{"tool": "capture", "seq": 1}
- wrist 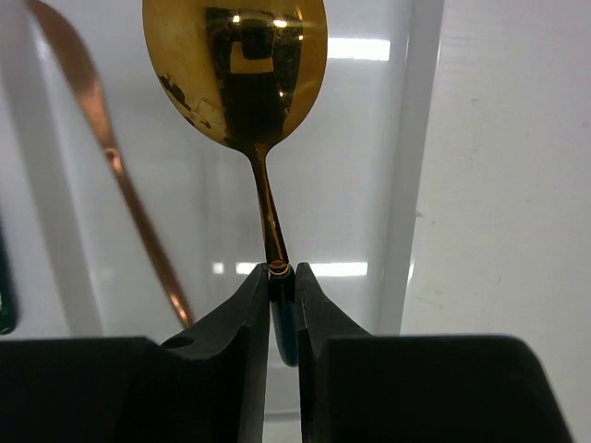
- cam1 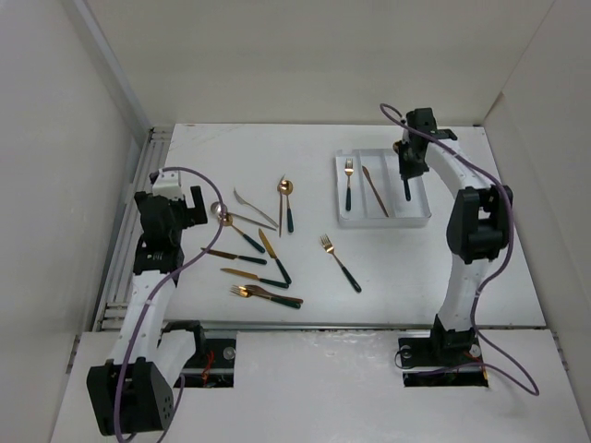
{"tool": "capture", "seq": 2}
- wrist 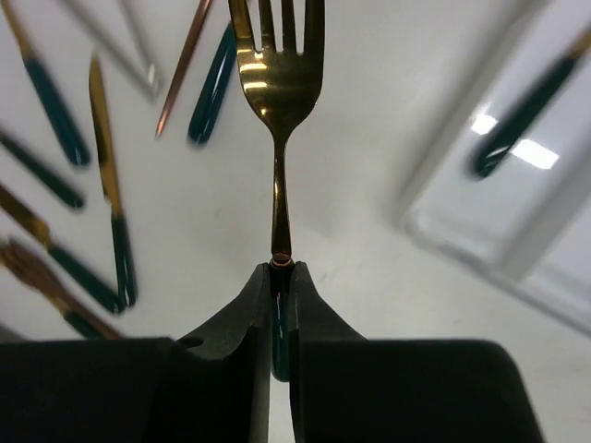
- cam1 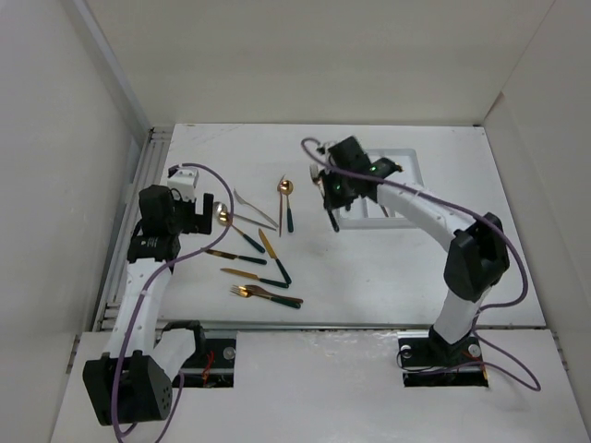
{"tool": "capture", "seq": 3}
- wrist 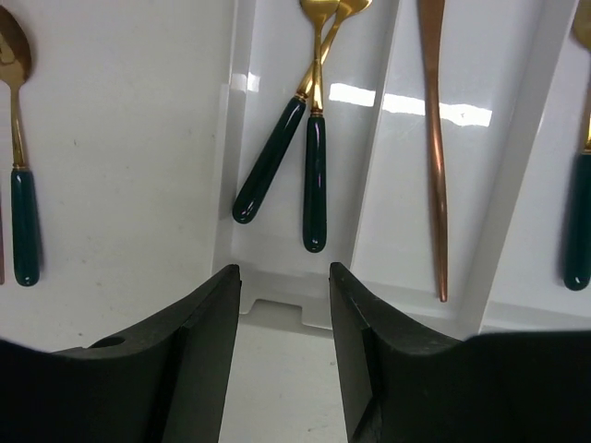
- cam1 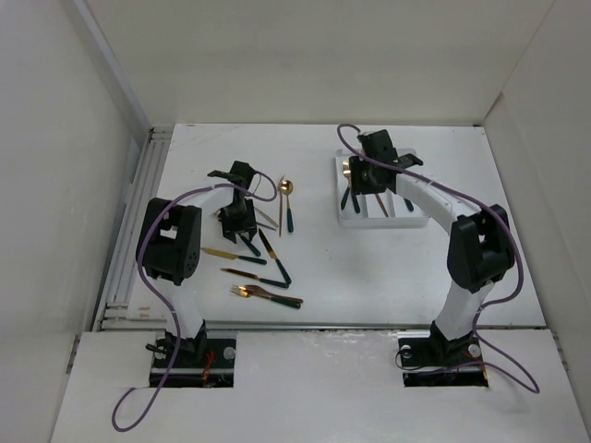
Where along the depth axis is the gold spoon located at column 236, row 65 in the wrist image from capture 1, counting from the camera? Maybe 10.0 cm.
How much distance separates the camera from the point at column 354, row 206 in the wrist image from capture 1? Estimated at 21.3 cm.
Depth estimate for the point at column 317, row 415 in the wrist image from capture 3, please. I'd estimate 27.8 cm.
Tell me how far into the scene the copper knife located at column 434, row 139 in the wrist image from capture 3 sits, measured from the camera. The copper knife located at column 434, row 139 in the wrist image from capture 3 sits about 21.5 cm away.
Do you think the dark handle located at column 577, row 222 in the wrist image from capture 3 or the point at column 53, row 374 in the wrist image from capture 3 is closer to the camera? The point at column 53, row 374 in the wrist image from capture 3 is in front.
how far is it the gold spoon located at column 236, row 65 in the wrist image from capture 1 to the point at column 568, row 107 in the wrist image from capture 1 Best guess: 20.0 cm.
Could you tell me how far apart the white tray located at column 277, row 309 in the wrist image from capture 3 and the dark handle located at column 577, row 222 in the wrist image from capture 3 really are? About 19.1 cm, straight-line.
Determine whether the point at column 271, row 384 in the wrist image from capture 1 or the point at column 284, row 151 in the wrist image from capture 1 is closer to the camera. Should be the point at column 284, row 151 in the wrist image from capture 1.
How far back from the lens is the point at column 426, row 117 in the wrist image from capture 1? It's roughly 19.9 cm from the lens.
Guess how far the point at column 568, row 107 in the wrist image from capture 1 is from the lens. Close to 20.4 cm.
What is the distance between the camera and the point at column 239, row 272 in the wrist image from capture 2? The depth is 28.6 cm.
